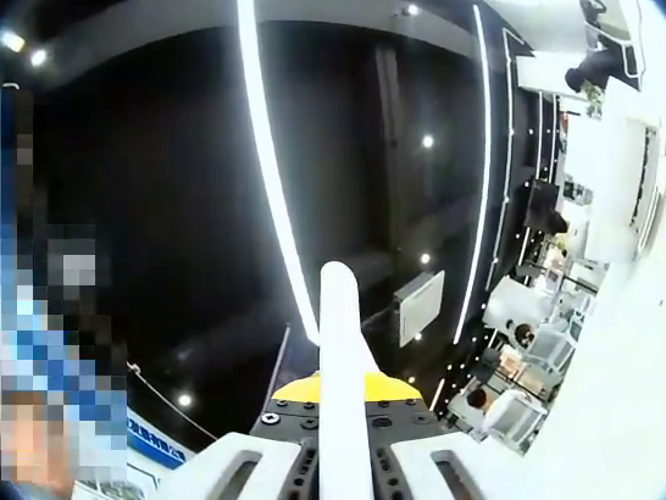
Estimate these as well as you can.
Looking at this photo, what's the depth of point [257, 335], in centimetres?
I'd estimate 244.3 cm.
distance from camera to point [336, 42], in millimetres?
It's about 1777 mm away.
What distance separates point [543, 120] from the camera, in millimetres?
Approximately 4315 mm.
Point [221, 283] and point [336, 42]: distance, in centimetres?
Approximately 241.1 cm.
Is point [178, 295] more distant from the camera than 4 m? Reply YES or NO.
NO.
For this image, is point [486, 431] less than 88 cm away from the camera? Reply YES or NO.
NO.
